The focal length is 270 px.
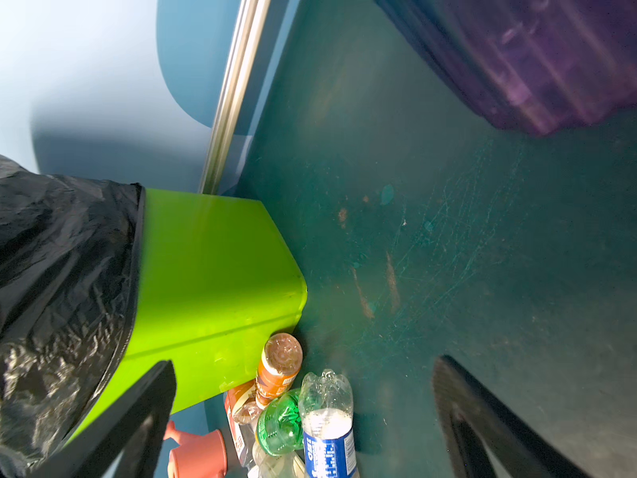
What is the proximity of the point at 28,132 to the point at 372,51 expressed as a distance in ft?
1.626

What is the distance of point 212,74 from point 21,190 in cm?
29.6

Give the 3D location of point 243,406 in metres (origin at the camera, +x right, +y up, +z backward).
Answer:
(-0.131, -0.268, -0.473)

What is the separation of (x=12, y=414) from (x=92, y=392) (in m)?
0.055

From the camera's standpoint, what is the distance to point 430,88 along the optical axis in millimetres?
242

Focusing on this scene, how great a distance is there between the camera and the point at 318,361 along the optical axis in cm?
38.7

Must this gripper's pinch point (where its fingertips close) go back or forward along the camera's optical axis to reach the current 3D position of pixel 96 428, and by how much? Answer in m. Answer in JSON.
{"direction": "back", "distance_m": 0.031}

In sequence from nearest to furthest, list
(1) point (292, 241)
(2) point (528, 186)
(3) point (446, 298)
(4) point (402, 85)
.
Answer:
(2) point (528, 186) → (3) point (446, 298) → (4) point (402, 85) → (1) point (292, 241)

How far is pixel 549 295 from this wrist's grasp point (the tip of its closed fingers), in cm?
18.5

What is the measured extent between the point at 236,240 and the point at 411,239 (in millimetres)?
244

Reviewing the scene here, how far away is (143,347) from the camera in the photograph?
0.265 meters

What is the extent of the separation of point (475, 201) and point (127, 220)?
0.366m

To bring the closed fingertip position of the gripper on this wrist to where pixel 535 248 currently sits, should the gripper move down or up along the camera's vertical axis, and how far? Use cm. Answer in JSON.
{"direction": "up", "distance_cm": 3.8}

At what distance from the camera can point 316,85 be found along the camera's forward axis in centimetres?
36.4

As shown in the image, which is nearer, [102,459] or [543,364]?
[102,459]

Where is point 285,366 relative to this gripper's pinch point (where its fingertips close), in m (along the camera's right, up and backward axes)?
(-0.037, -0.115, -0.274)

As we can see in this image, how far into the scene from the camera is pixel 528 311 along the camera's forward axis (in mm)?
201

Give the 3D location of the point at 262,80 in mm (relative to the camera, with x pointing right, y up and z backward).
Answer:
(-101, 268, -461)

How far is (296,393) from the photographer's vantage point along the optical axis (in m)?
0.375

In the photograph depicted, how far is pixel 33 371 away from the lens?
0.207 meters

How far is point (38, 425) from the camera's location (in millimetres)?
238

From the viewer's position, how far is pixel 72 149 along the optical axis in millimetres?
393

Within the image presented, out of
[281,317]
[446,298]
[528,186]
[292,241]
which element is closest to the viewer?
[528,186]

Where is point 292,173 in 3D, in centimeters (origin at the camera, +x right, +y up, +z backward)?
(-4.3, 9.9, -41.9)

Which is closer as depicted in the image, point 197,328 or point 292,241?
point 197,328

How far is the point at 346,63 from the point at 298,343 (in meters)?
0.356

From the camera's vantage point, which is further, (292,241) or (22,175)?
(292,241)
